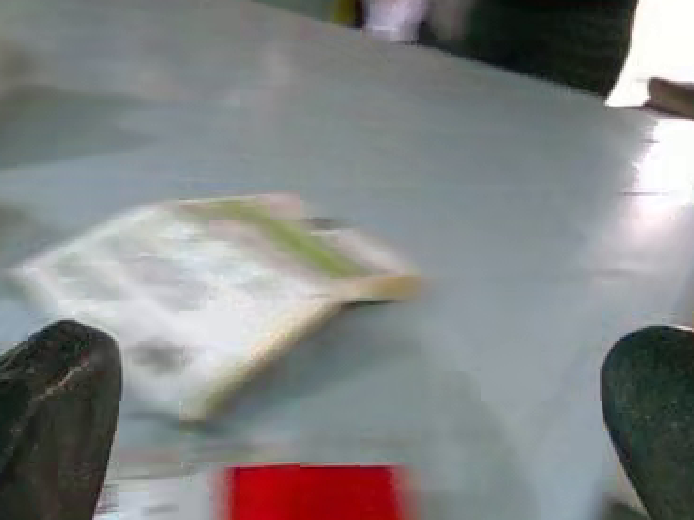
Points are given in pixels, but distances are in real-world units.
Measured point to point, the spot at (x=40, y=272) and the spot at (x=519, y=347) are 20.9 centimeters apart.
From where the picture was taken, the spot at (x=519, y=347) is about 34.6 centimeters away.
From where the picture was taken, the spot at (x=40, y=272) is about 30.8 centimeters away.
